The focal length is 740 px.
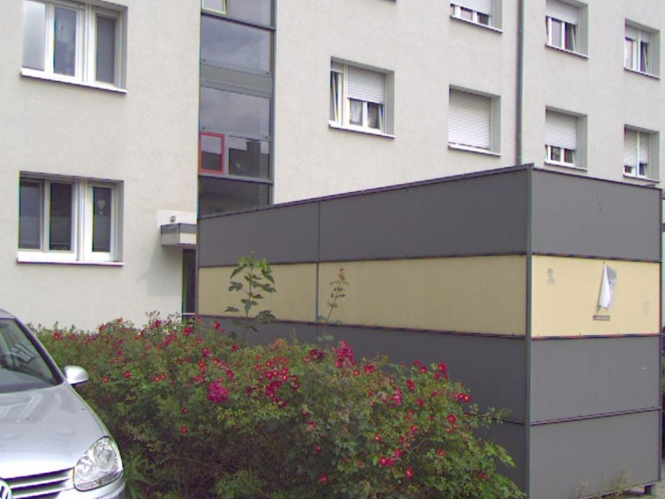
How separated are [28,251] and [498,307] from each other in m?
8.47

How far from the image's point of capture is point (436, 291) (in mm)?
5714

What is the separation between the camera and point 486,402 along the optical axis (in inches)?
209

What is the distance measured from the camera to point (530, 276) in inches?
206

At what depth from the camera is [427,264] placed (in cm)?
580

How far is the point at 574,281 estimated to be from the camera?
18.2 feet

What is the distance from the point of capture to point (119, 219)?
12061 mm

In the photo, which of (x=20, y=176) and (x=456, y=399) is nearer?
(x=456, y=399)

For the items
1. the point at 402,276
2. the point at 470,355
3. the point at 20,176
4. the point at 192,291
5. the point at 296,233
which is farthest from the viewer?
the point at 20,176

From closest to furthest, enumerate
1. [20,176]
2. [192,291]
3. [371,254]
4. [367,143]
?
1. [371,254]
2. [192,291]
3. [20,176]
4. [367,143]

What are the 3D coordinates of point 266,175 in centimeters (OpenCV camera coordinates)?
(-126, -133, 1399)

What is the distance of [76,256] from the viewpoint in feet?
38.1

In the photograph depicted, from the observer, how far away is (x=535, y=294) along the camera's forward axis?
17.2 ft

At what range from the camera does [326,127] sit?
49.0 feet

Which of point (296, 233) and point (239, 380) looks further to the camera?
point (296, 233)

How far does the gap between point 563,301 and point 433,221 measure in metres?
1.06

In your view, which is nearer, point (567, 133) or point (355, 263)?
point (355, 263)

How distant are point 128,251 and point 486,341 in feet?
26.7

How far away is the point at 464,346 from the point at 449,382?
58 cm

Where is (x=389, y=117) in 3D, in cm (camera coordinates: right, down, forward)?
(116, -266, 1612)

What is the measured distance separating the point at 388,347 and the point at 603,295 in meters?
1.60

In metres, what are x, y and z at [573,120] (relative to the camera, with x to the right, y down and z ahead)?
(6.17, -3.20, 20.60)

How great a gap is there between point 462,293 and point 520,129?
14.2m
